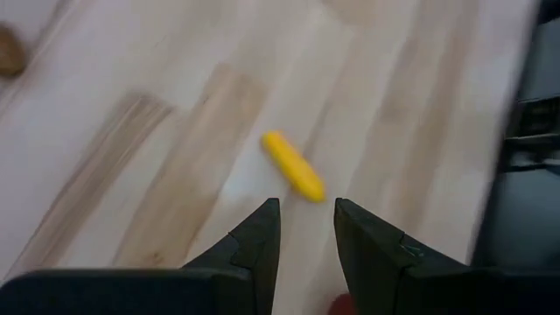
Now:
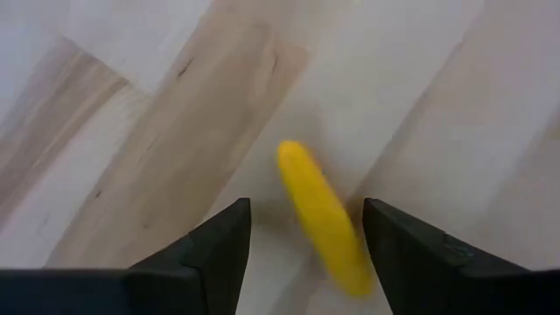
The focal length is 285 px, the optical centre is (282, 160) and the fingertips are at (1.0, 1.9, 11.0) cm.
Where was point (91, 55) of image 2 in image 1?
[151, 92]
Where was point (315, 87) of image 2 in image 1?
[275, 105]
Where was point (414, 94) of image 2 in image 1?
[321, 104]
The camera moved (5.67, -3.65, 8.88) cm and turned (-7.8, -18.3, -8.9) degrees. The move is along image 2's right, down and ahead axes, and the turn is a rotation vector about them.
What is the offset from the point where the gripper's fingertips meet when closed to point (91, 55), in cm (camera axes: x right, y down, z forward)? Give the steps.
In image 1: (151, 92)
Lens distortion: small
Without the rotation = (151, 92) rotated by (7.8, 18.3, 8.9) degrees = (261, 45)
Disparity in x = 261 - 91 = 170 px
Pixels from centre = 261 - 282 = -21 px
Depth = (focal length * move right - pixels from centre * move ahead) / disparity = (285 * 5.67 - (-21) * 8.88) / 170 = (1615.95 - (-186.48)) / 170 = 1802.43 / 170 = 10.6 cm
Right of the camera = (x - centre x) * depth / focal length = (91 - 282) * 10.6 / 285 = -7.1 cm
Down from the camera = (y - centre y) * depth / focal length = (55 - 160) * 10.6 / 285 = -3.9 cm
Offset = (right, down, depth) - fingertips = (-7.1, -3.9, 10.6) - (1.0, 1.9, 11.0) = (-8.1, -5.8, -0.4) cm
Between the fingers? no
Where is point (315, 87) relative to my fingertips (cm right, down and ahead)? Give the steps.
In image 1: (275, 105)
Lens distortion: small
Without the rotation = (275, 105) rotated by (7.8, 18.3, 8.9) degrees = (383, 66)
Disparity in x = 383 - 315 = 68 px
Pixels from centre = 383 - 282 = 101 px
Depth = (focal length * move right - pixels from centre * move ahead) / disparity = (285 * 5.67 - 101 * 8.88) / 68 = (1615.95 - 896.88) / 68 = 719.07 / 68 = 10.6 cm
Right of the camera = (x - centre x) * depth / focal length = (315 - 282) * 10.6 / 285 = 1.2 cm
Down from the camera = (y - centre y) * depth / focal length = (87 - 160) * 10.6 / 285 = -2.7 cm
Offset = (right, down, depth) - fingertips = (1.2, -2.7, 10.6) - (1.0, 1.9, 11.0) = (0.2, -4.6, -0.4) cm
Between the fingers? no
